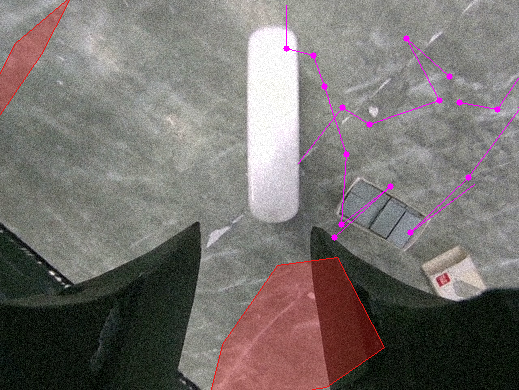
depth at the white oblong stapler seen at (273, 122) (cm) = 16.6
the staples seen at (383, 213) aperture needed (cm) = 3.0
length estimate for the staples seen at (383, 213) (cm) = 5.8
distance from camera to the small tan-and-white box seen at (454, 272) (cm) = 22.0
